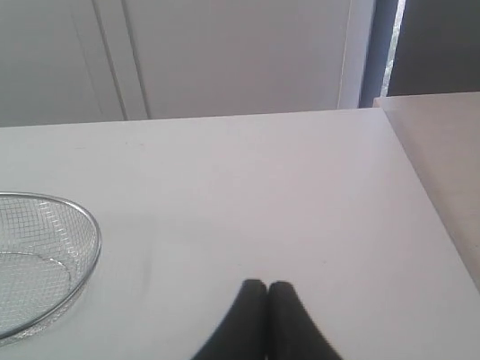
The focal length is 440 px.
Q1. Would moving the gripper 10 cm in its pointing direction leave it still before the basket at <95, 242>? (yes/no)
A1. yes

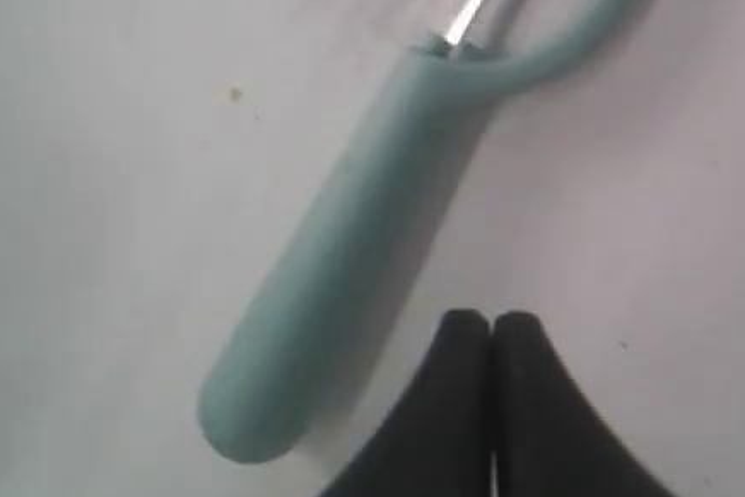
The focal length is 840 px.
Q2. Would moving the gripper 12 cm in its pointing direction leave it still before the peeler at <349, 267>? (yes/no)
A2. no

